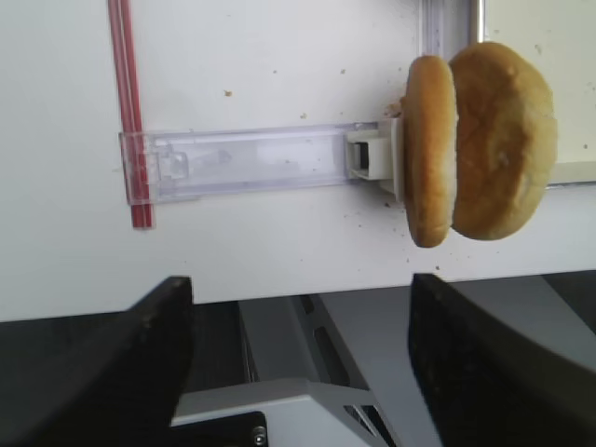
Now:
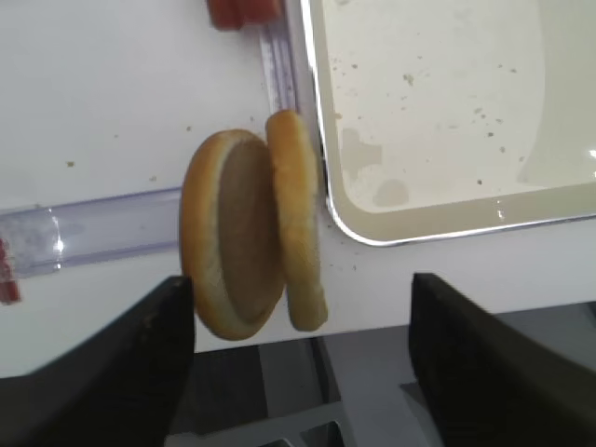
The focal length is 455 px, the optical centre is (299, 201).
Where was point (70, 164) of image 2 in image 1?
[227, 93]
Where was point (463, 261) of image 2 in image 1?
[560, 217]
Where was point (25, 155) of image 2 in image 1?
[188, 80]
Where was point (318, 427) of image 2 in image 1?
[363, 404]
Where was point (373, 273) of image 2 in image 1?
hidden
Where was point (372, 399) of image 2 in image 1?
[398, 387]
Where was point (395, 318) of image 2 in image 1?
[497, 268]
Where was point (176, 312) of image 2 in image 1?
on the gripper
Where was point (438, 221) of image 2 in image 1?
[554, 173]
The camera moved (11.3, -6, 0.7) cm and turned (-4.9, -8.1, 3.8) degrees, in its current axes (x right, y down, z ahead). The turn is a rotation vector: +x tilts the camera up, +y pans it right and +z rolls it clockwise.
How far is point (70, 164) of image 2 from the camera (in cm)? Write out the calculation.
In image 1: (227, 93)
Lens distortion: small
Corrected for the turn = (227, 93) rotated by (4.9, 8.1, -3.8) degrees = (283, 56)
Parallax in x = 283 - 70 = 213 px
Pixels from centre = 283 - 299 = -16 px
Depth = (focal length · move right - pixels from centre · move ahead) / parallax = (455 · 11.3 - (-16) · 0.7) / 213 = (5141.5 - (-11.2)) / 213 = 5152.7 / 213 = 24.2 cm
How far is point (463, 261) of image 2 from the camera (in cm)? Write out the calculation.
In image 1: (560, 217)
Lens distortion: small
Corrected for the turn = (560, 217) rotated by (4.9, 8.1, -3.8) degrees = (654, 156)
Parallax in x = 654 - 463 = 191 px
Pixels from centre = 654 - 299 = 355 px
Depth = (focal length · move right - pixels from centre · move ahead) / parallax = (455 · 11.3 - 355 · 0.7) / 191 = (5141.5 - 248.5) / 191 = 4893 / 191 = 25.6 cm
